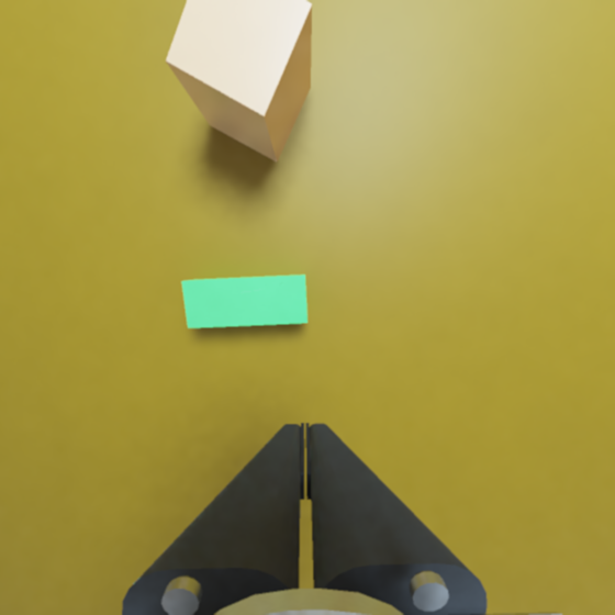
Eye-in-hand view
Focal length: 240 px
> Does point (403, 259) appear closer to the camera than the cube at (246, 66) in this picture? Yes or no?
No.
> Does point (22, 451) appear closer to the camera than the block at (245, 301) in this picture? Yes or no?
No.
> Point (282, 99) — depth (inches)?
Estimated at 5.2 in.
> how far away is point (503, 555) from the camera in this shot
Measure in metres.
0.234 m.
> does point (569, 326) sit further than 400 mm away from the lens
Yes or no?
No.
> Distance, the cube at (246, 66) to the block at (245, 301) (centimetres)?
Roughly 12.8 cm.
